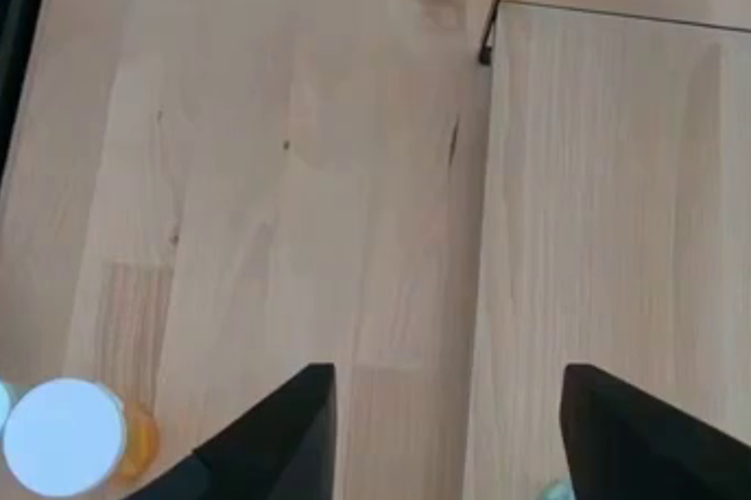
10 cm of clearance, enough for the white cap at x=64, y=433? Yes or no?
yes

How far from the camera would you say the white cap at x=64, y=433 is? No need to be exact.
That's 27 cm.

